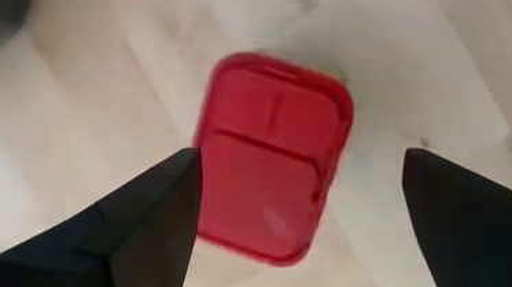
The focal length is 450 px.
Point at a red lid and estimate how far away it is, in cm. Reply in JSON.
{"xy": [269, 151], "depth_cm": 14.1}
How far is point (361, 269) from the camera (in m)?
0.224
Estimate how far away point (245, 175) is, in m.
0.143
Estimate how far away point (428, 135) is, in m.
0.213
